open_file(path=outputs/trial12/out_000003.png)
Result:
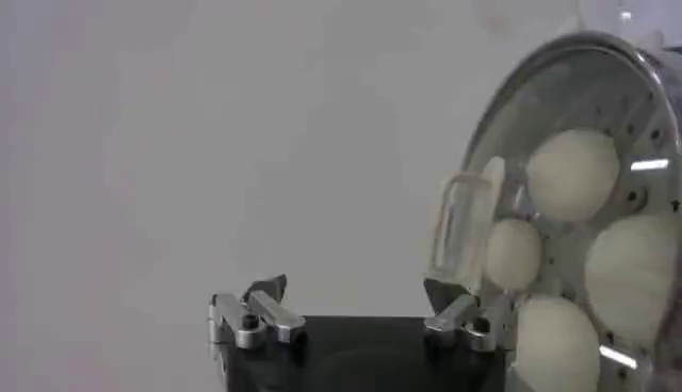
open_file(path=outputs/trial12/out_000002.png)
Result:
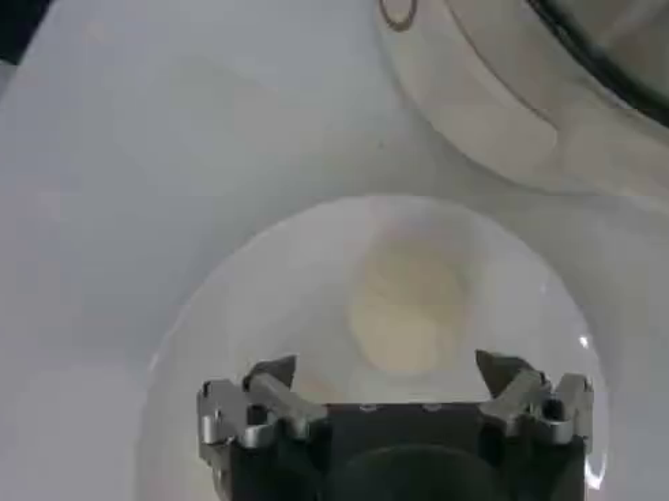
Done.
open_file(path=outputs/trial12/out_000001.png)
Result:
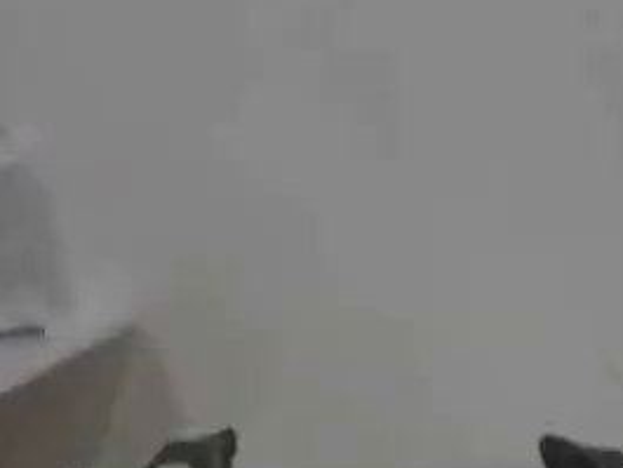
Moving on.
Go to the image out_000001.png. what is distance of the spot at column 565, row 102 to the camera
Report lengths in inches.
27.2 in
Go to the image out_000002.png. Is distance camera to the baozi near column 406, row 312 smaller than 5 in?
No
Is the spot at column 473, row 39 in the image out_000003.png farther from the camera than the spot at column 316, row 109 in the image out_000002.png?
Yes
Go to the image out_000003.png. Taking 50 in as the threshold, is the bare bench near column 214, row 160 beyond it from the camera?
No
